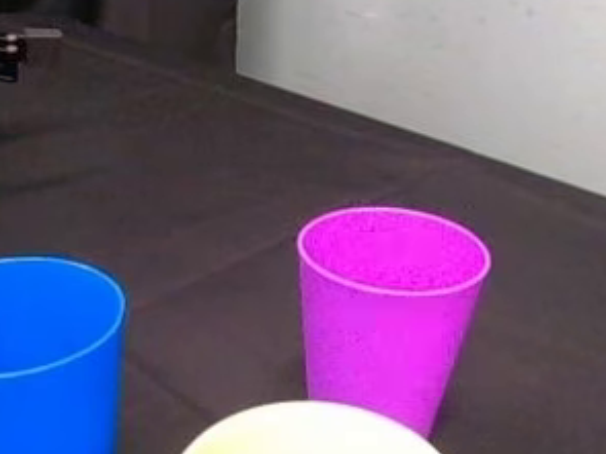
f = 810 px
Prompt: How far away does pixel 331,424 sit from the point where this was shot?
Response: 0.192 m.

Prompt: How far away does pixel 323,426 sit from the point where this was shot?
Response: 0.192 m.

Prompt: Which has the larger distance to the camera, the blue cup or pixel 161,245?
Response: Pixel 161,245.

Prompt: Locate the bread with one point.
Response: I can't tell, because I don't see any bread.

